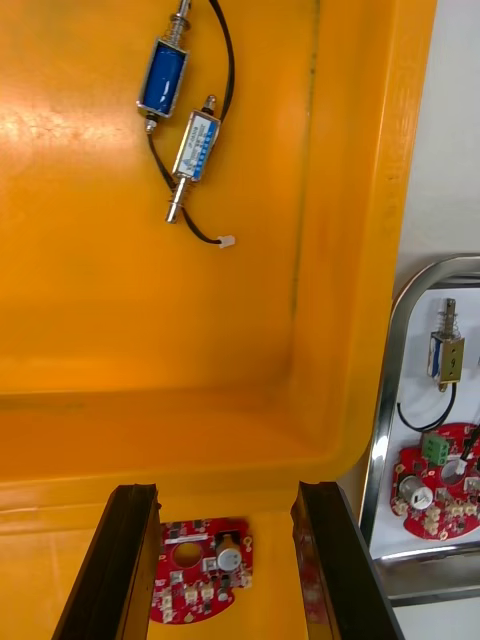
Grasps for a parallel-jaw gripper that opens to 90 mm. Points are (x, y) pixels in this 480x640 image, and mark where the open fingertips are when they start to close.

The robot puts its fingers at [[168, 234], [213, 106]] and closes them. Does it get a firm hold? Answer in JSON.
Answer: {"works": true}

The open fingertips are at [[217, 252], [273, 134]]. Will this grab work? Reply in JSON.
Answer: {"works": false, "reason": "misses"}

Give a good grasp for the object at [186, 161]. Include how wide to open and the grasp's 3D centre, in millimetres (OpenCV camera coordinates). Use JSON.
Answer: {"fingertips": [[135, 178], [254, 135]], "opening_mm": 62, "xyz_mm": [-17, -76, 193]}

